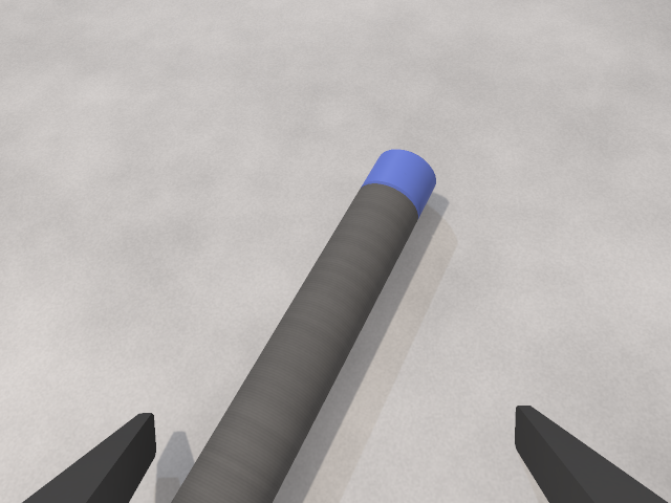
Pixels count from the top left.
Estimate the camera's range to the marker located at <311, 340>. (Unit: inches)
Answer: Roughly 5.0 in.
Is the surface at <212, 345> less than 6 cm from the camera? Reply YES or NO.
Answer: NO.
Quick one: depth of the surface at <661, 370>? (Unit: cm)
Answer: Roughly 13.7 cm.
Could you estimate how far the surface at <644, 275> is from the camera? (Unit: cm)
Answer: Roughly 15.2 cm.
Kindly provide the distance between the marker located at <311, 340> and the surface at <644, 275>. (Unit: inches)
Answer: Roughly 3.6 in.
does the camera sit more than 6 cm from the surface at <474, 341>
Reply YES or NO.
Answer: YES.
